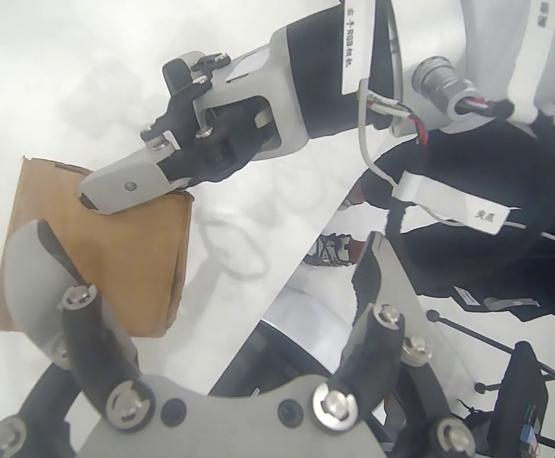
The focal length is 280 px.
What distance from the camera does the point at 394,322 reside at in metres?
0.088

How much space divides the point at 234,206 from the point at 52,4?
233 mm

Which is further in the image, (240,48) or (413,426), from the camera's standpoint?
(240,48)

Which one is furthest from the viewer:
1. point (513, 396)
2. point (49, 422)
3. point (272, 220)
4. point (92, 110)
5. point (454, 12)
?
point (513, 396)

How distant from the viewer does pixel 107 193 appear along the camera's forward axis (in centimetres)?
12.3

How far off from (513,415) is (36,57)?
157.8 cm

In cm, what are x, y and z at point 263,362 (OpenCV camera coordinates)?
(-3.4, 33.6, 70.1)

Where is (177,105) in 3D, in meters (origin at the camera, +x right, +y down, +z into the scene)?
(-0.045, -0.057, 0.118)

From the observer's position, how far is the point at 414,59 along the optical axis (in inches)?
4.07

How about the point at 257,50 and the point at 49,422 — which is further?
the point at 257,50

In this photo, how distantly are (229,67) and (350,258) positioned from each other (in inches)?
40.86

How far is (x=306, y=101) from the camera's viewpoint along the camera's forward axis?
4.78 inches

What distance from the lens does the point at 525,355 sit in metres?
1.135

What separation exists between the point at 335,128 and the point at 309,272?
104.5 cm

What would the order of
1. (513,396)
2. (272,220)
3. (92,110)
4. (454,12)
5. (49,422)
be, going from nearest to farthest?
(49,422) < (454,12) < (92,110) < (272,220) < (513,396)

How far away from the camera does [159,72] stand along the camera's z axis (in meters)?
0.232

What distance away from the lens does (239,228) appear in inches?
10.14

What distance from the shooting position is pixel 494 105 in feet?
0.277

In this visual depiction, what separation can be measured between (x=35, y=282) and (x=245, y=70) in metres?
0.120

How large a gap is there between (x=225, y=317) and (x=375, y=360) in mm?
183

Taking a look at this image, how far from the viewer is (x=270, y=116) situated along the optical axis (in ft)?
0.412

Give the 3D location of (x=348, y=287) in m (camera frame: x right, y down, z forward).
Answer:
(0.306, 0.252, 1.258)

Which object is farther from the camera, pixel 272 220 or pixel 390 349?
pixel 272 220
